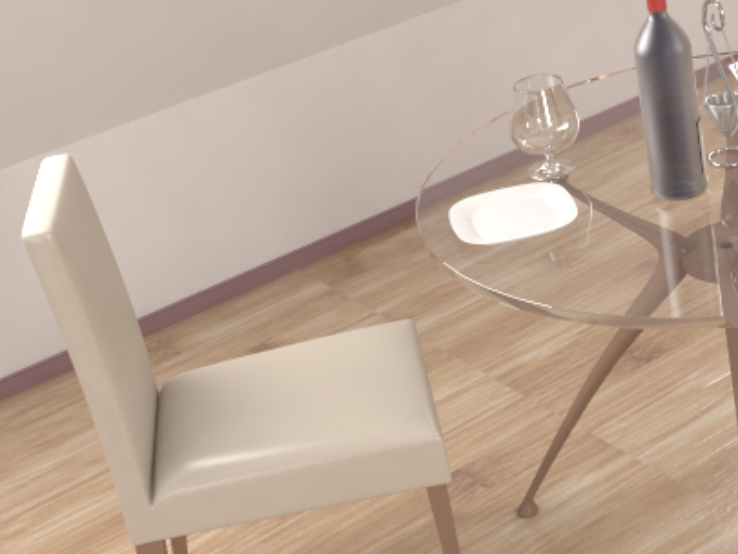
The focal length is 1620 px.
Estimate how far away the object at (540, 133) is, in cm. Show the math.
Endpoints: (548, 73), (540, 180)
Physical size ≈ 20.6 cm
Apparent size = sqrt((548 - 540)^2 + (180 - 73)^2) = 107 px
Depth = focal length * physical size / apparent size = 1620 * 20.6 / 107 = 311.9 cm
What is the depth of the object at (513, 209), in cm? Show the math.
Endpoints: (452, 228), (574, 199)
Physical size ≈ 22.8 cm
Apparent size = sqrt((574 - 452)^2 + (228 - 199)^2) = 125 px
Depth = focal length * physical size / apparent size = 1620 * 22.8 / 125 = 295.5 cm
